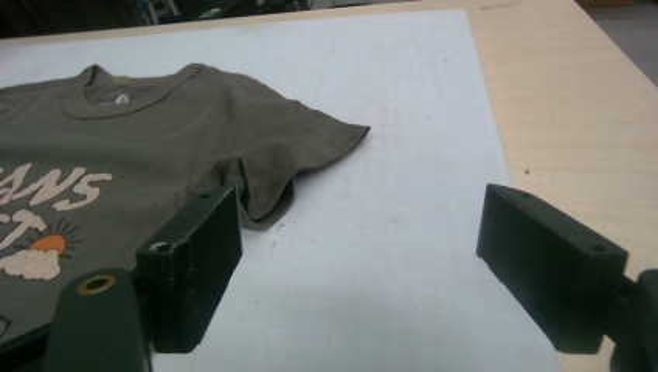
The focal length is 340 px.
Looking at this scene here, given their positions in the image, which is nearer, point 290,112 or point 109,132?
point 290,112

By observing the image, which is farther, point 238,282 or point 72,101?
point 72,101

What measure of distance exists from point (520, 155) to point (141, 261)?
0.195 metres

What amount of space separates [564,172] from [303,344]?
0.527ft

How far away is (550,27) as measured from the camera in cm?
30.7

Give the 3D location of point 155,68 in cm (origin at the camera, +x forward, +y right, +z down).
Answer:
(34.5, -17.7, -12.0)

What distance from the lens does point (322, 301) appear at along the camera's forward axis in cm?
14.5

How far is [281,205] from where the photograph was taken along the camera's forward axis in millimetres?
188

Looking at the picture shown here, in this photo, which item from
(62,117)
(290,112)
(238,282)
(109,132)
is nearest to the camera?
(238,282)

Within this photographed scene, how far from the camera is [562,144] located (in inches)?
7.71

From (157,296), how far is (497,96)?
0.240 m

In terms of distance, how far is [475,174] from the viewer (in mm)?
183

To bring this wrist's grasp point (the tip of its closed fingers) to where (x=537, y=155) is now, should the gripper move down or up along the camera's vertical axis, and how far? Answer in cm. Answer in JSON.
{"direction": "up", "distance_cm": 2.3}

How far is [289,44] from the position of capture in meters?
0.338

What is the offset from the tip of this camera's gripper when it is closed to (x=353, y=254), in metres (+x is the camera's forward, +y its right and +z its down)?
(0.047, 0.003, 0.026)

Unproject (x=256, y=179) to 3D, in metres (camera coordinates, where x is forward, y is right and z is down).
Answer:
(0.195, -0.041, -0.004)

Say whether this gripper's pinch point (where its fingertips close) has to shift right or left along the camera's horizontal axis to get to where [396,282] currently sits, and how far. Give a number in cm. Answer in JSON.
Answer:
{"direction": "right", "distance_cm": 2.1}

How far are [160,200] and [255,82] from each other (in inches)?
5.31

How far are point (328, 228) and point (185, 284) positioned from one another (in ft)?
0.355

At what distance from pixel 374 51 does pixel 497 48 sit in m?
0.102

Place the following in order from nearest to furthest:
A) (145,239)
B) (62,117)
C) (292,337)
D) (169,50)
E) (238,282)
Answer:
(292,337), (238,282), (145,239), (62,117), (169,50)

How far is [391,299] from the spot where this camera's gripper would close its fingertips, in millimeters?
54

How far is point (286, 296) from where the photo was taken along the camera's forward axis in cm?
14.9

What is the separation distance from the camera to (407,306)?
139mm

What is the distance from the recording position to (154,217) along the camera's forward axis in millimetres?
194

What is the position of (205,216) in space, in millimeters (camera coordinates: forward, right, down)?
(79, -29, 7)

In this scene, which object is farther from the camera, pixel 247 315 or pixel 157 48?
pixel 157 48
